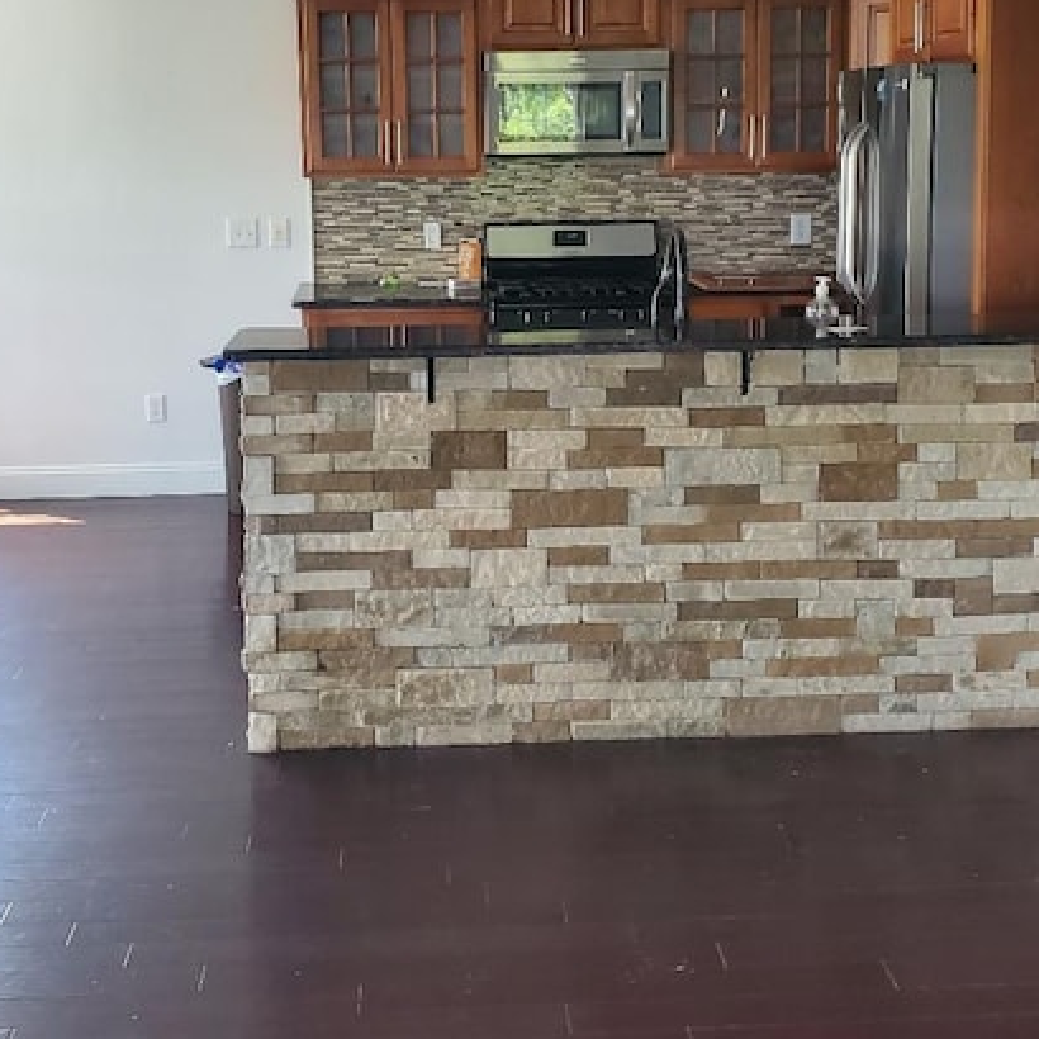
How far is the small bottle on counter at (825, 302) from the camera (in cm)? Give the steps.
Endpoints: (816, 277), (832, 333)
Physical span ≈ 16.3 cm
Span in pixels = √((832 - 816)² + (333 - 277)²) = 58 px
Focal length ≈ 1550 px
Distance from the camera = focal length × physical span / span in pixels = 1550 × 16.3 / 58 = 435.6 cm
